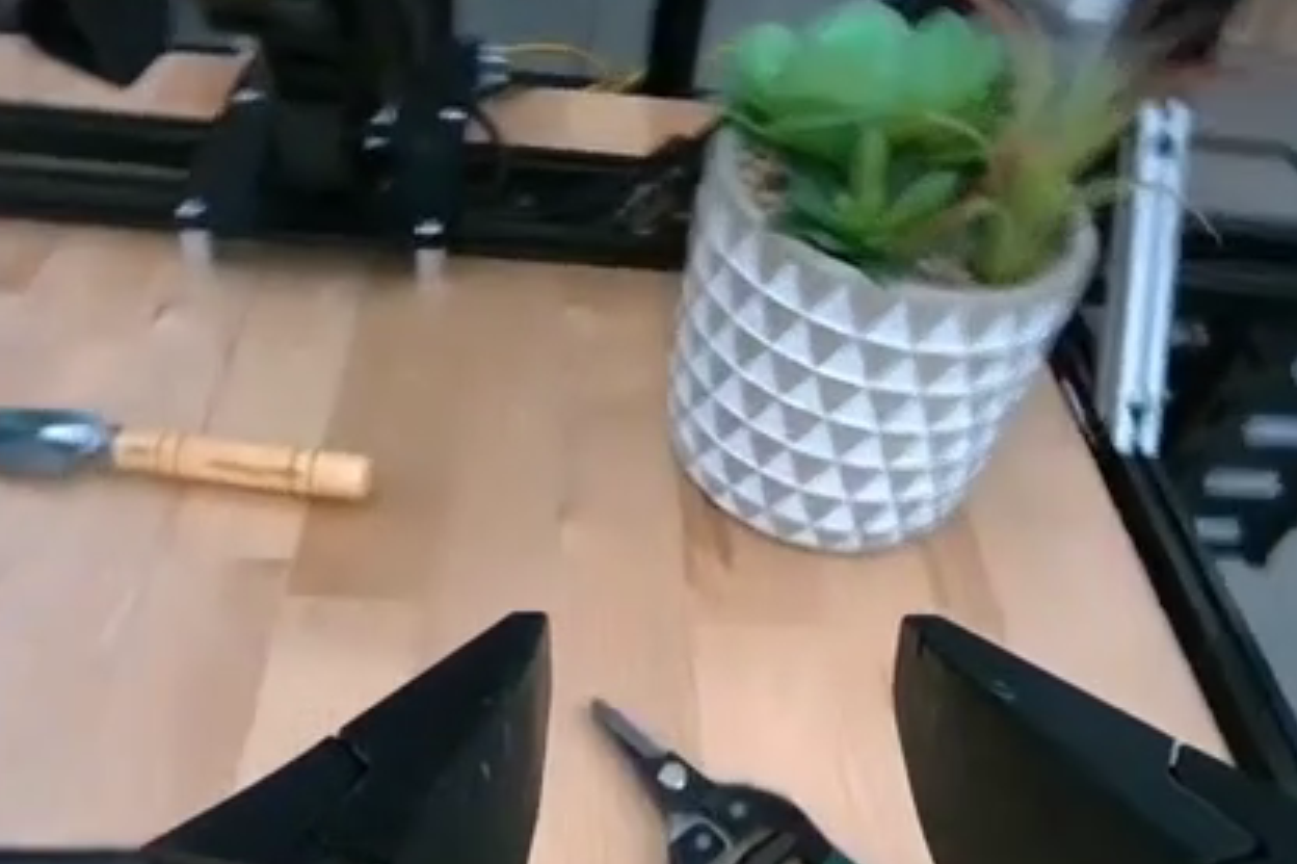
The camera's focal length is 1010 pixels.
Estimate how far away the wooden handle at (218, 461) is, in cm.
36.7
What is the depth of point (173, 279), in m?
0.451
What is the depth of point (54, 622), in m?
0.327
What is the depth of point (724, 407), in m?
0.357
